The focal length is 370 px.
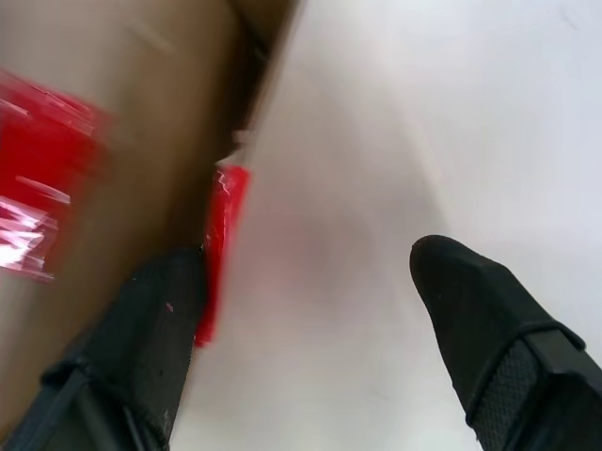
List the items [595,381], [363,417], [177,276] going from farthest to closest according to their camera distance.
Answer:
[363,417], [177,276], [595,381]

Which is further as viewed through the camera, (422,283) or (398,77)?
(398,77)

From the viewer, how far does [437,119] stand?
13.0 cm

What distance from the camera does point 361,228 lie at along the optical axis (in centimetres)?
12.7

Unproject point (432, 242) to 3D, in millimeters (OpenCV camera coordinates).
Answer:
(35, 5, 93)

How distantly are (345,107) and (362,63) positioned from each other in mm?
18

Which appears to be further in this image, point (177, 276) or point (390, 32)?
point (390, 32)

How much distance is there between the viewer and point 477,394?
6.8 centimetres

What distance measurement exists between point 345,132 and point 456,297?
0.260 ft

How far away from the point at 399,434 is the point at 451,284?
52 mm

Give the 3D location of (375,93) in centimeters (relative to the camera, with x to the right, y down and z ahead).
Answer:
(3.0, -4.8, 13.7)

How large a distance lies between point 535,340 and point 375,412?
63 millimetres

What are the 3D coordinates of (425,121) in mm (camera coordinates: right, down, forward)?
(47, -36, 131)

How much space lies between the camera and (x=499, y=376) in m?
0.063

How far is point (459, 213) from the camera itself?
121 mm

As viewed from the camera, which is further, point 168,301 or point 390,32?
point 390,32

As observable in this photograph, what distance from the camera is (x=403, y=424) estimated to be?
102mm

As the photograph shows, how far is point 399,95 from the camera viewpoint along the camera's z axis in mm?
135

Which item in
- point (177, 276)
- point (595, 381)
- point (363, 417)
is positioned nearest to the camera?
point (595, 381)

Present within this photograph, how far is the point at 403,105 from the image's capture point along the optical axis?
0.134 meters

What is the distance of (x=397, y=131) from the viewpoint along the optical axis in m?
0.133

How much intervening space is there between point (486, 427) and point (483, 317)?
0.020 metres
